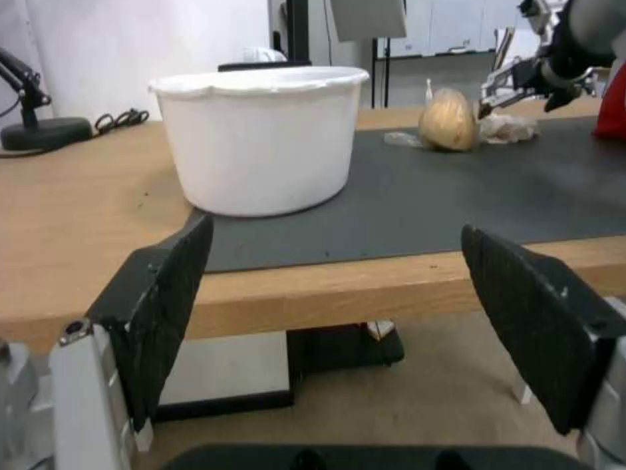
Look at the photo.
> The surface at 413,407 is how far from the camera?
It's about 111.5 cm away.
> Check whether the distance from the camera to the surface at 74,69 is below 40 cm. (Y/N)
N
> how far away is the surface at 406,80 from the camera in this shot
I'd estimate 292.5 cm.
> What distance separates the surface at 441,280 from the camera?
Close to 22.0 cm.
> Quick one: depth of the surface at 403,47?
Roughly 266.4 cm.
